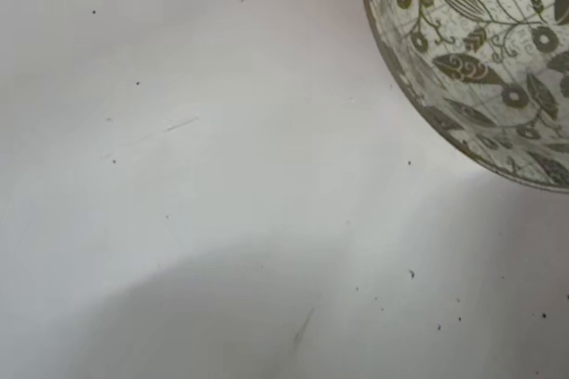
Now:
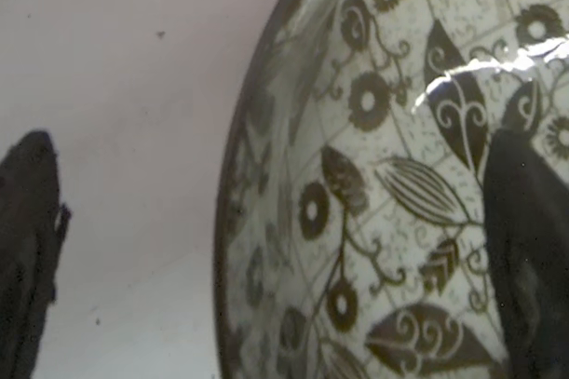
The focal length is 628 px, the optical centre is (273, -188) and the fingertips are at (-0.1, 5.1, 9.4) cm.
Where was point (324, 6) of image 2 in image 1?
out of view
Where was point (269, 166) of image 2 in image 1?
out of view
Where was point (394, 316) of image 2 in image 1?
[448, 56]
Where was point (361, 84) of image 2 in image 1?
out of view
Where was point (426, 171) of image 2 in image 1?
out of view
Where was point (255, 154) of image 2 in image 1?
out of view
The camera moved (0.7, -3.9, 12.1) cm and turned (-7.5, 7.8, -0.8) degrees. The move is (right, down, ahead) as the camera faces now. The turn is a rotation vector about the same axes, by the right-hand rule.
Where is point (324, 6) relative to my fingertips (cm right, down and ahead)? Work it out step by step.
Match in image 1: out of view, so can't triangulate
Depth by eye ≈ 11.0 cm
Right of the camera ≈ 0.9 cm
Down from the camera ≈ 3.2 cm
Offset = (right, down, depth) - fingertips = (0.9, 3.2, 11.0) - (-0.1, 5.1, 9.4) = (1.0, -1.9, 1.6) cm
If I closed now, would that point be between the fingertips? no
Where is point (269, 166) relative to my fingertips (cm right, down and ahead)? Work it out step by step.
Match in image 1: out of view, so can't triangulate
Depth by eye ≈ 9.9 cm
Right of the camera ≈ -0.1 cm
Down from the camera ≈ 5.3 cm
Offset = (right, down, depth) - fingertips = (-0.1, 5.3, 9.9) - (-0.1, 5.1, 9.4) = (0.0, 0.2, 0.5) cm
If I closed now, would that point be between the fingertips? yes
